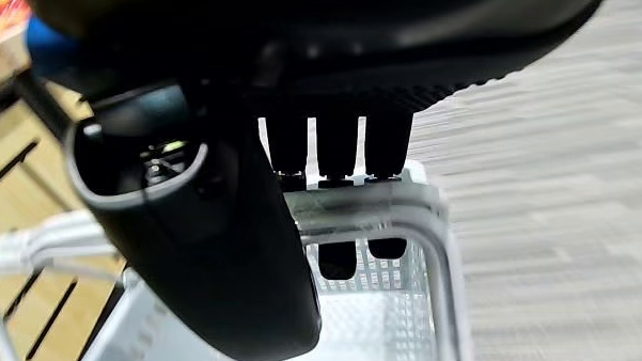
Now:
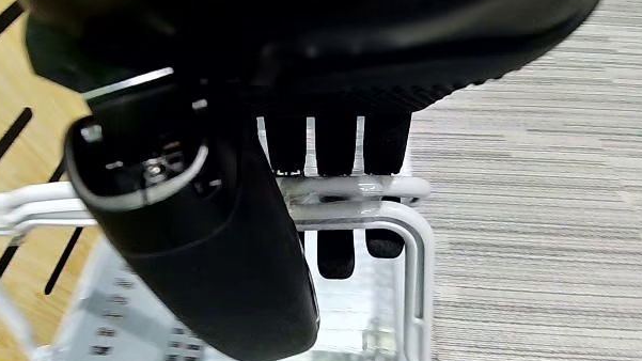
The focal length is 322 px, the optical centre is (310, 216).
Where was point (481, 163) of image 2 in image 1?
hidden
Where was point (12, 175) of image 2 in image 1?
[12, 300]
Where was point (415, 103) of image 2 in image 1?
on the gripper
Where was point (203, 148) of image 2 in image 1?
on the gripper
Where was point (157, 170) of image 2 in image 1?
on the gripper
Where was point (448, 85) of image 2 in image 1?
on the gripper
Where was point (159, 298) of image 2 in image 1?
on the gripper
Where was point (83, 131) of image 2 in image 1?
on the gripper
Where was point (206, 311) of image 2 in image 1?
on the gripper
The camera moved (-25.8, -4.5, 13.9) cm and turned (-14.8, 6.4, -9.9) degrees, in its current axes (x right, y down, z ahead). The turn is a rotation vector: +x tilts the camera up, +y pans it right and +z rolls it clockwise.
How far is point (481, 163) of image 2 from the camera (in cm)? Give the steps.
In image 1: hidden, so can't triangulate
Depth by eye ≈ 82.3 cm
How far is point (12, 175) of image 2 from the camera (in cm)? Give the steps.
In image 1: (12, 300)
Lens distortion: small
With the camera's turn undone = (12, 300) rotated by (14.8, -6.4, 9.9) degrees = (-62, 159)
Shift in x = -62 - 12 = -74 px
Pixels from centre = -62 - 310 = -372 px
Depth = (focal length · move right - pixels from centre · move ahead) / shift = (322 · (-25.8) - (-372) · 13.9) / (-74) = (-8307.6 - (-5170.8)) / (-74) = -3136.8 / (-74) = 42.4 cm
